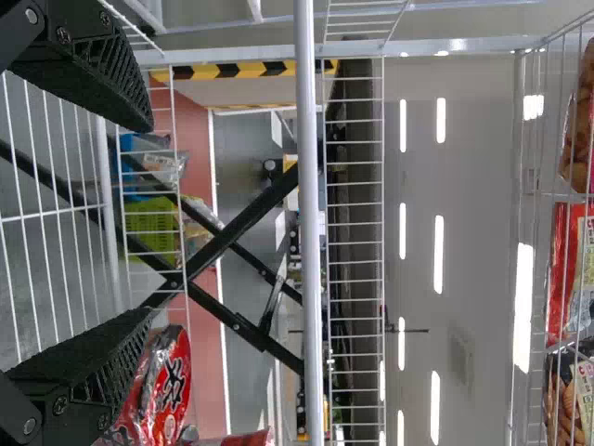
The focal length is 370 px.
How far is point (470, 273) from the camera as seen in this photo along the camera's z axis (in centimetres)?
48.8

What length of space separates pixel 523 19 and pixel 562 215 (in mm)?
1378

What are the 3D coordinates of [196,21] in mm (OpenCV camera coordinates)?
(-394, -779, 1427)

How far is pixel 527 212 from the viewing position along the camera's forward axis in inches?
18.79

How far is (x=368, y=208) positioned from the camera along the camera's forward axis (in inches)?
18.07

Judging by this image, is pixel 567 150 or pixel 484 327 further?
pixel 484 327

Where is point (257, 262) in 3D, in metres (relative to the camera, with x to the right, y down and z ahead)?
(-0.115, 0.128, 1.082)

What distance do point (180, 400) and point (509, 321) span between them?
1.440 feet

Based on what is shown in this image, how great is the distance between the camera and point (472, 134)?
466 mm

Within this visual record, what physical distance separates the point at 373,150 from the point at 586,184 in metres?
0.21

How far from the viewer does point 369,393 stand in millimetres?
494

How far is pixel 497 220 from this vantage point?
47.9 centimetres

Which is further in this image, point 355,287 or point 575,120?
point 355,287

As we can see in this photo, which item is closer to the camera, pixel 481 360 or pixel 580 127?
pixel 580 127

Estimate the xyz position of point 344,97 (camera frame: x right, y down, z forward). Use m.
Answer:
(0.061, -0.154, 0.458)

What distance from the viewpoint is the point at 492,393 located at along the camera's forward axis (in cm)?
50.8

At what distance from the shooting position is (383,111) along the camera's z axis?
1.435ft

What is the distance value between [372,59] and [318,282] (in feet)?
1.11

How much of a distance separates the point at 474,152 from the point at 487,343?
26.2 cm

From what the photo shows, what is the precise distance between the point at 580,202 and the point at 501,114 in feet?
0.53

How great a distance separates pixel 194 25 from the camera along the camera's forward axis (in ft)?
4.69
